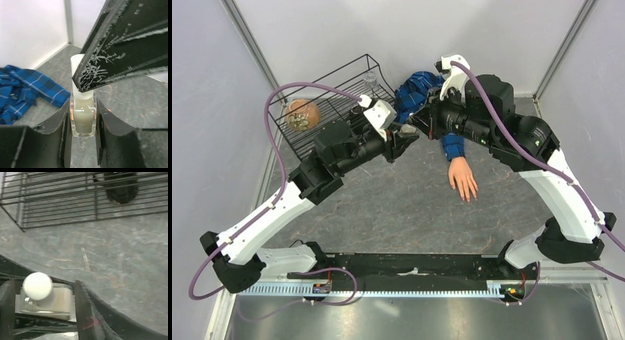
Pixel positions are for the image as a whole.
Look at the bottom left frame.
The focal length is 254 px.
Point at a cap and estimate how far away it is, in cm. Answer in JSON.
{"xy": [37, 285], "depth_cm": 14.7}
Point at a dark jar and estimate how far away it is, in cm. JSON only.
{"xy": [121, 175], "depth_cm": 57.9}
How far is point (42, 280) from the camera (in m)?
0.15
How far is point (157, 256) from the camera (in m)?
0.59
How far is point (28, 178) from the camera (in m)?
0.81
